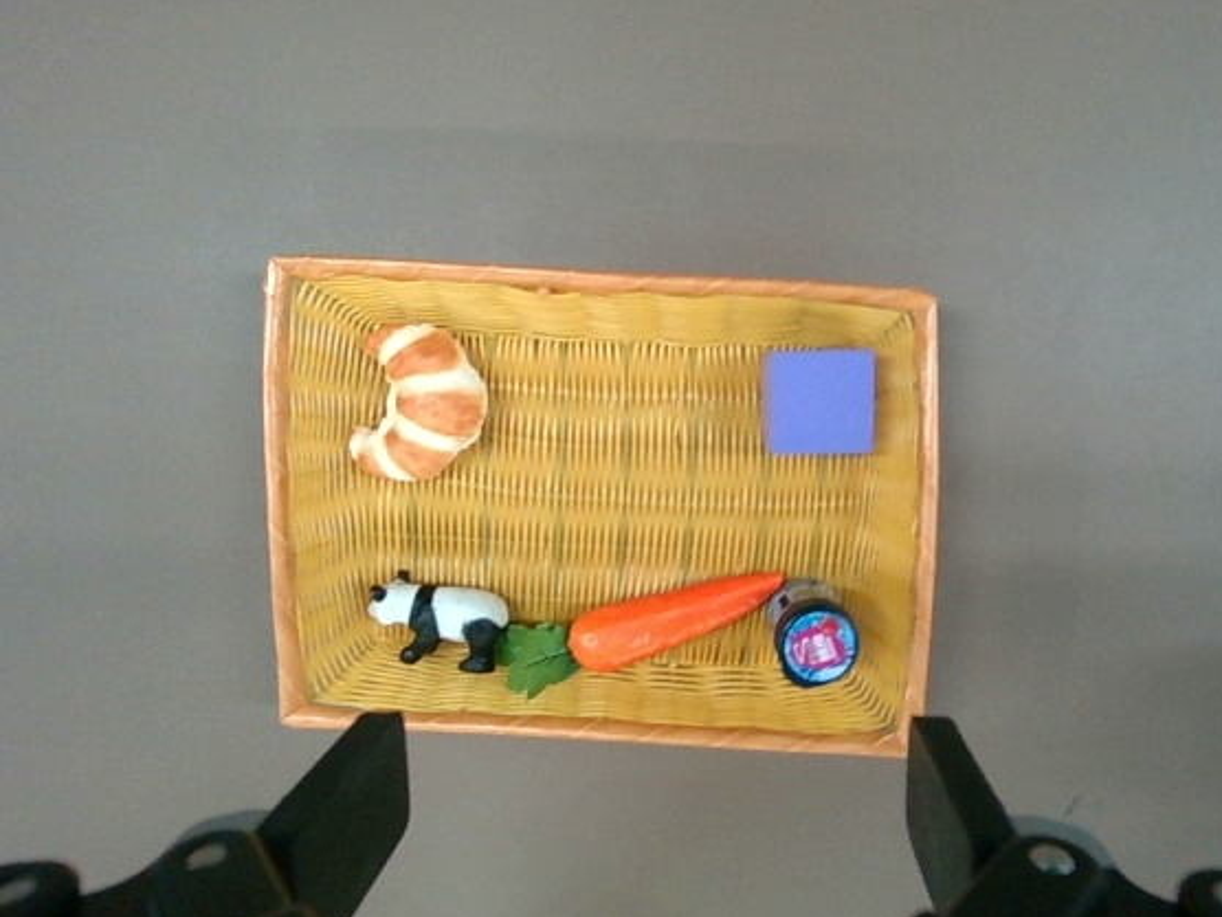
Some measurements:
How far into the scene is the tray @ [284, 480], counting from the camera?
0.509 metres
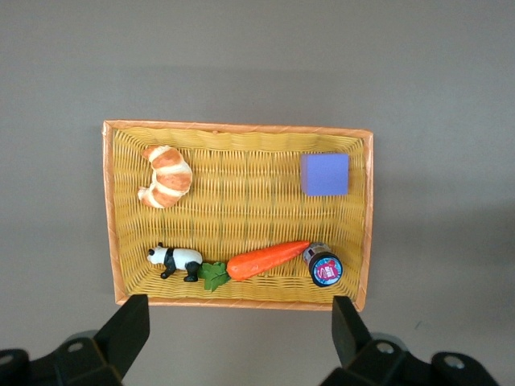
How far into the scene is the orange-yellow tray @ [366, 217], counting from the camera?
0.470 metres
